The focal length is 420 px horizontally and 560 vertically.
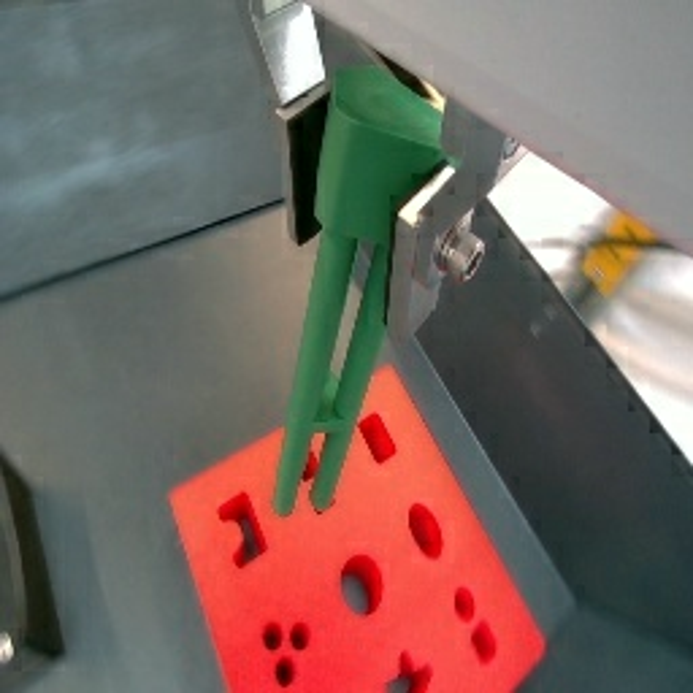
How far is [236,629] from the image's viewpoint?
1.016 ft

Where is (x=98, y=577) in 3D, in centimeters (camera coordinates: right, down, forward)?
(-20.1, 14.6, 35.1)

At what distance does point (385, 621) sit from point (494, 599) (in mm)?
96

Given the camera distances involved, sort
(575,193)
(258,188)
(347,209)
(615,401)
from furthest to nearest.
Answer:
(258,188) > (575,193) > (615,401) > (347,209)

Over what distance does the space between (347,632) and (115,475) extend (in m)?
0.236

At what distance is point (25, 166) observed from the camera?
437 millimetres

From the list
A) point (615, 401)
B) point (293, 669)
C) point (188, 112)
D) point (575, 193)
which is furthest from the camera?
point (188, 112)

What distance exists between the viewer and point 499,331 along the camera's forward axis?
17.23 inches

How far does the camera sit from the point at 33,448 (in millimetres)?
385

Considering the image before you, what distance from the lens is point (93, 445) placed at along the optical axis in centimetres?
39.6

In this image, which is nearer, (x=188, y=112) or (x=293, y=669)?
(x=293, y=669)

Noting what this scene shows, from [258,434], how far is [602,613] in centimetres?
35.6

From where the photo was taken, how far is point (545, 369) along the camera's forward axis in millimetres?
406

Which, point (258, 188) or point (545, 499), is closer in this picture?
point (545, 499)

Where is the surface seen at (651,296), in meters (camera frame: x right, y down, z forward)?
(0.289, -0.035, 0.387)

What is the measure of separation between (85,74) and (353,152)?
0.475m

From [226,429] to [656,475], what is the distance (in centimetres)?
38.6

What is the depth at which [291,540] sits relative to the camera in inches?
13.56

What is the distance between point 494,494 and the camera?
1.481 ft

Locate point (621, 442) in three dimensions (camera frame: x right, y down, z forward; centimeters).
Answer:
(24.5, 6.3, 36.4)

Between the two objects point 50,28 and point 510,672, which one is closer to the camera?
point 510,672

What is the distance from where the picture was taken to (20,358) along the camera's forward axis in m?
0.418

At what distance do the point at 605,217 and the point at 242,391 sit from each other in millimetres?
382
